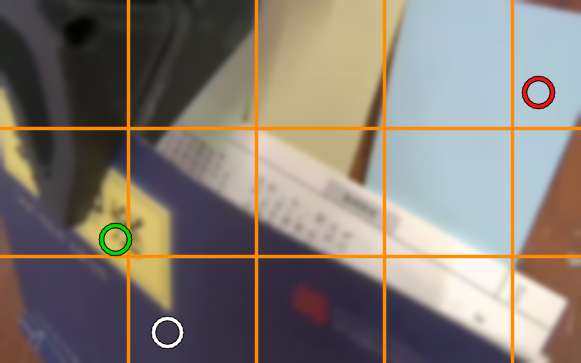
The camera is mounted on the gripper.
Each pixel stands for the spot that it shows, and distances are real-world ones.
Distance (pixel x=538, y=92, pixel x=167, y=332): 132 millimetres
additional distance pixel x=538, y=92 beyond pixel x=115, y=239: 27 millimetres
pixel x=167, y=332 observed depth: 120 millimetres
